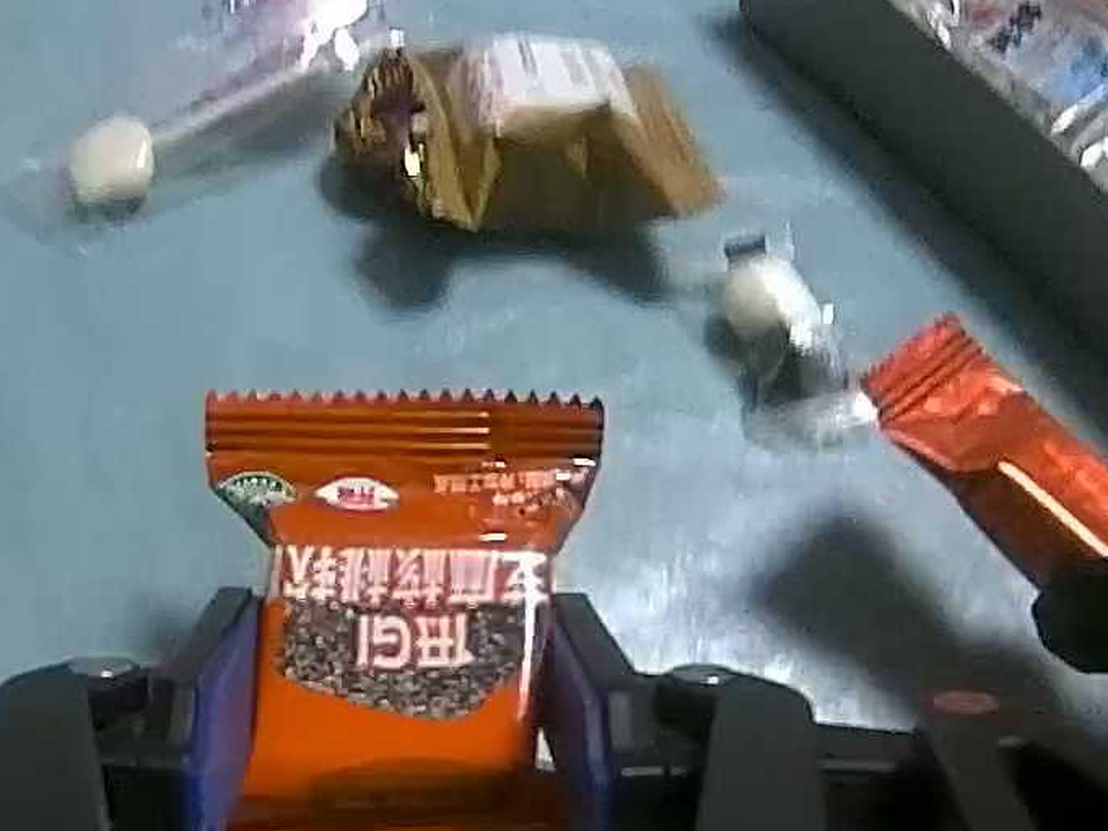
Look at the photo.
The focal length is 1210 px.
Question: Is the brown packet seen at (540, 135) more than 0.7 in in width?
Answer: Yes.

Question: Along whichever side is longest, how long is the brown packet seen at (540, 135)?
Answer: The length of the brown packet seen at (540, 135) is about 3.1 in.

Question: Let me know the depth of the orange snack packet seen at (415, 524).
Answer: In camera coordinates, the orange snack packet seen at (415, 524) has a depth of 5.7 in.

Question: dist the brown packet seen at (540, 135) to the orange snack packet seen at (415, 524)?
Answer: Straight-line distance, the brown packet seen at (540, 135) to the orange snack packet seen at (415, 524): 4.6 in.

